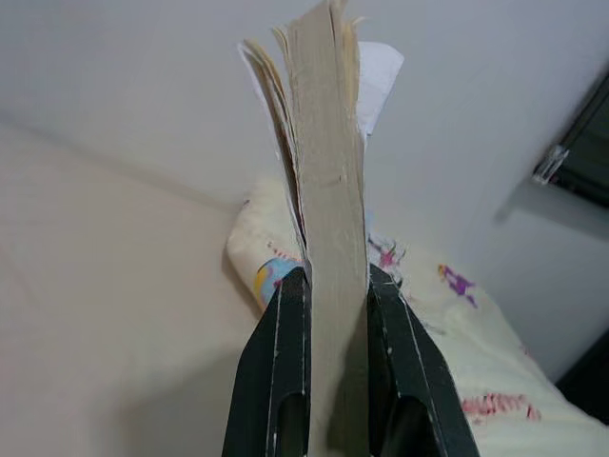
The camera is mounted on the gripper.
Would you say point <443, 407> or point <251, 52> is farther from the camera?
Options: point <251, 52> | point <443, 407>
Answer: point <251, 52>
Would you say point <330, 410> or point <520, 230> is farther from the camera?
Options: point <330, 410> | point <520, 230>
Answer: point <520, 230>
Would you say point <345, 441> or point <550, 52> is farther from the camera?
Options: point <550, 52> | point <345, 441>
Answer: point <550, 52>
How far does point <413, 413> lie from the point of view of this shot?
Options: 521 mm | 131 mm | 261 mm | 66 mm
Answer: 66 mm
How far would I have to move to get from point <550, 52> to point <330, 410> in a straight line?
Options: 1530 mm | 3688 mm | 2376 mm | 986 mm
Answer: 986 mm
